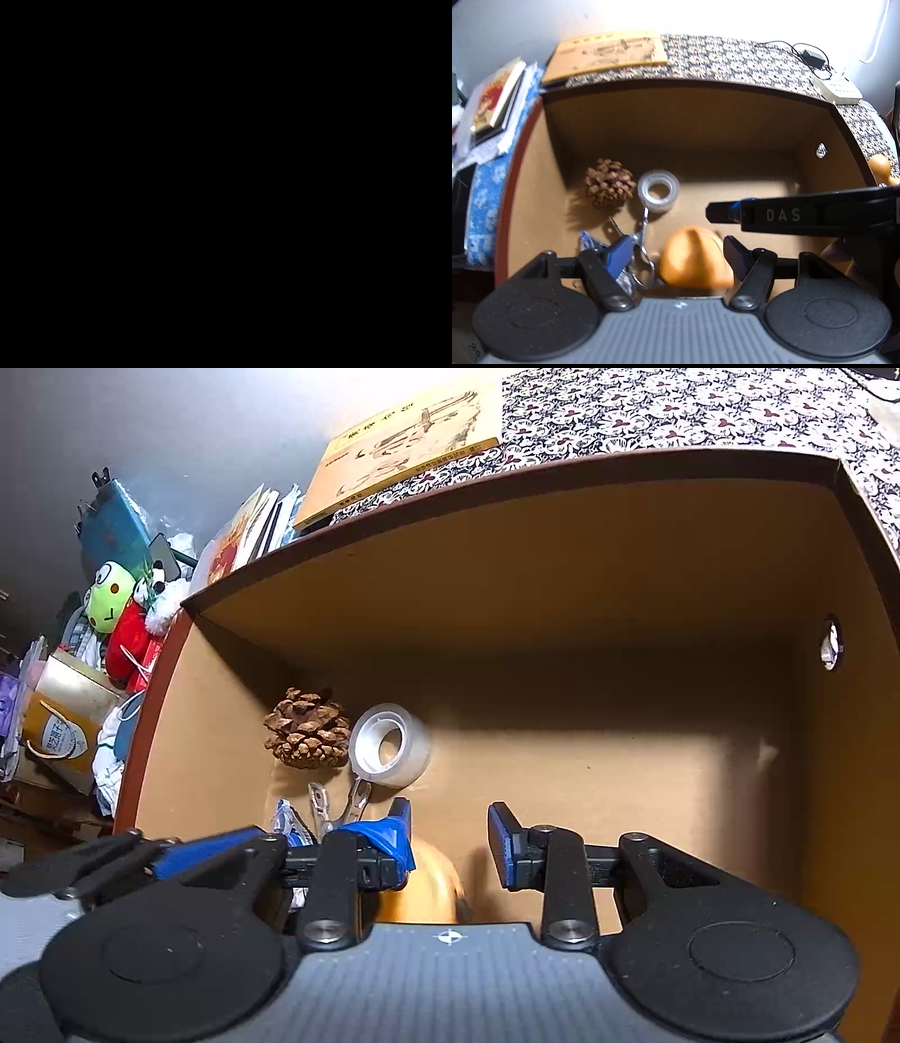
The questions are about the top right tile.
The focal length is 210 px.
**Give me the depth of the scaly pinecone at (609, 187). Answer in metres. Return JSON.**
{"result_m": 0.181}

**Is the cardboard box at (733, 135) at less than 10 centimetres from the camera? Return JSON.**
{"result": false}

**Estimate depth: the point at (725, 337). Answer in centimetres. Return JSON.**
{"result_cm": 4.5}

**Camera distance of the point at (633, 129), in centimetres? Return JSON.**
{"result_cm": 20.4}

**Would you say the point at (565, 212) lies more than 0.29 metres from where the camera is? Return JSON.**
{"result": false}

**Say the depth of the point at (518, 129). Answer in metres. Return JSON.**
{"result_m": 0.278}

